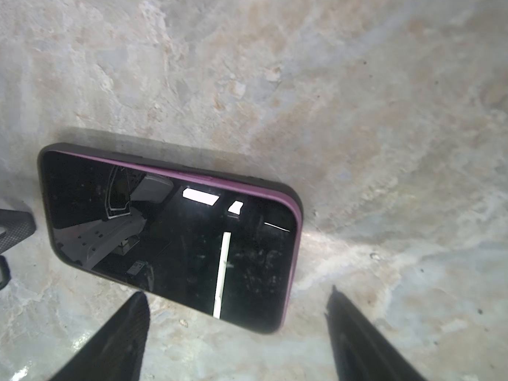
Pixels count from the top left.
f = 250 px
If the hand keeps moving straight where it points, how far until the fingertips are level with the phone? 39 millimeters
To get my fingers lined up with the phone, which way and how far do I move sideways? Left 24 millimeters
